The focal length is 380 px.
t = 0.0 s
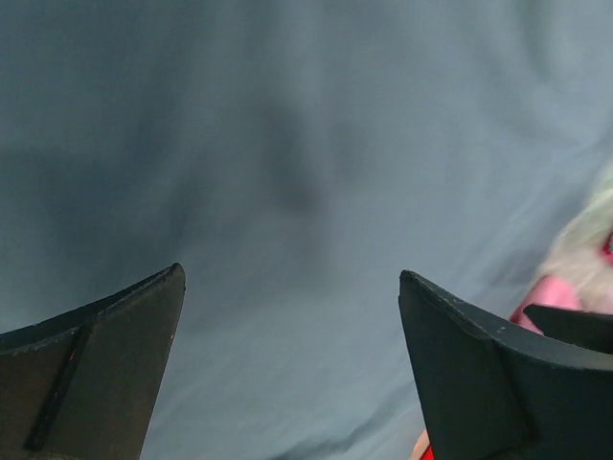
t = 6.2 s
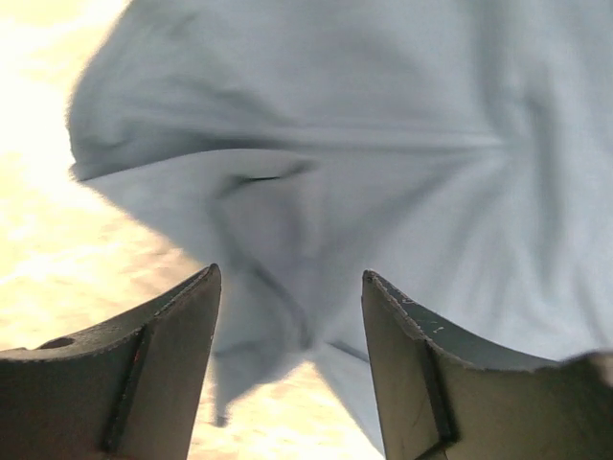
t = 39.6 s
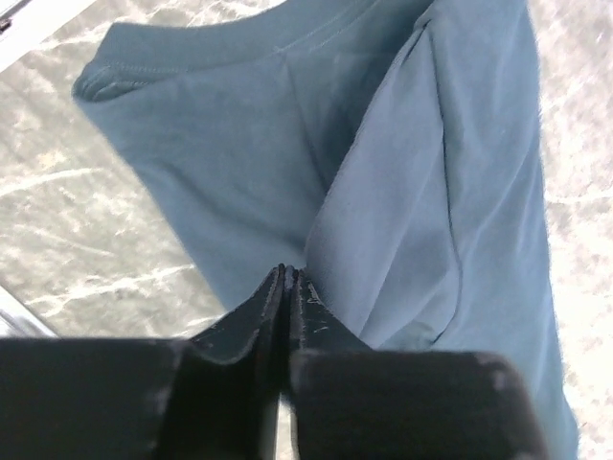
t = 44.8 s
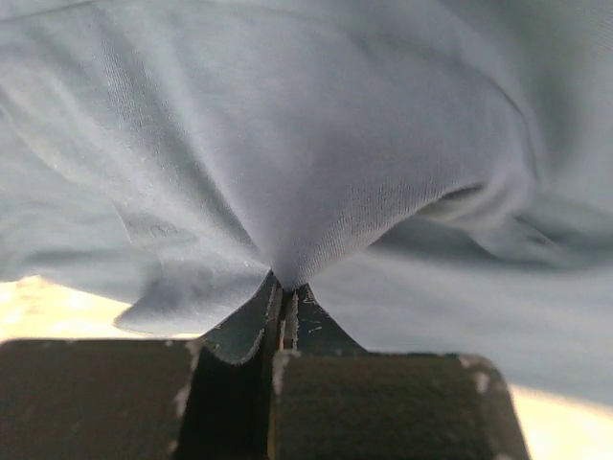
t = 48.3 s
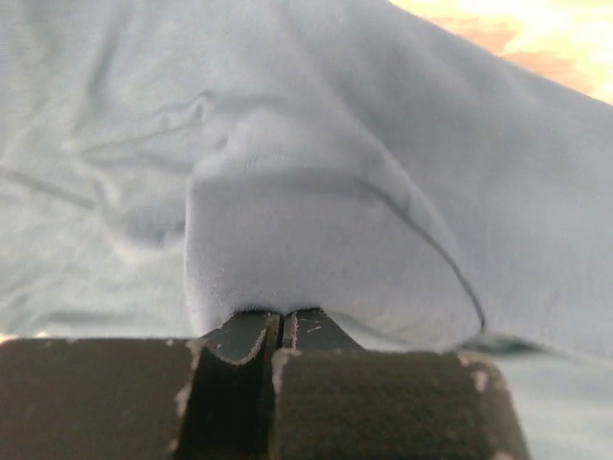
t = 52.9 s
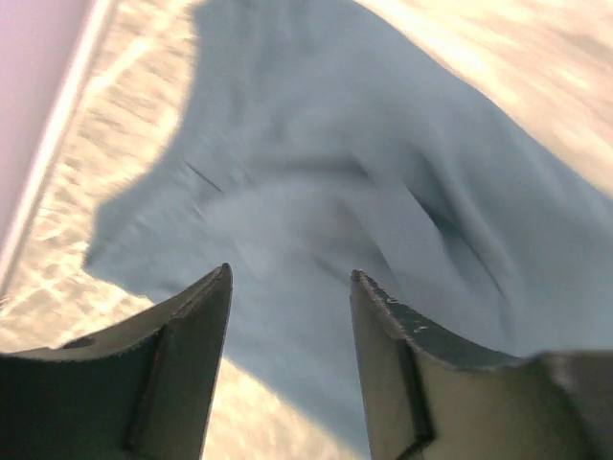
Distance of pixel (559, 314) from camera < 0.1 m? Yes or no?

No.

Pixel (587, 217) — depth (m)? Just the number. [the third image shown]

0.274

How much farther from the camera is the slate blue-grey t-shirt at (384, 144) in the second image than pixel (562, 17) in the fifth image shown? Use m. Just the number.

0.094

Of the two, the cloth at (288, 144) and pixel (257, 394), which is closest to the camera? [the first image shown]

cloth at (288, 144)

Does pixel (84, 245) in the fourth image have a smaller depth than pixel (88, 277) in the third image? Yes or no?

Yes.

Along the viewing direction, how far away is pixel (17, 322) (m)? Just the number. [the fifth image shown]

0.215

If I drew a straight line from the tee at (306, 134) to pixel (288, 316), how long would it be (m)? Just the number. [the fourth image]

0.073

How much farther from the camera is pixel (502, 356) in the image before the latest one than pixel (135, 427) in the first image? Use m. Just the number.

0.109

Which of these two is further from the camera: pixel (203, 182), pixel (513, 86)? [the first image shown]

pixel (513, 86)

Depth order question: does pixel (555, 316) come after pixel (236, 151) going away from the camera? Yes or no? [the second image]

Yes.

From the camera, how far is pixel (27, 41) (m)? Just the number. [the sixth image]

0.247

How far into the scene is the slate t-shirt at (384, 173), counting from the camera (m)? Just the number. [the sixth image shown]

0.232

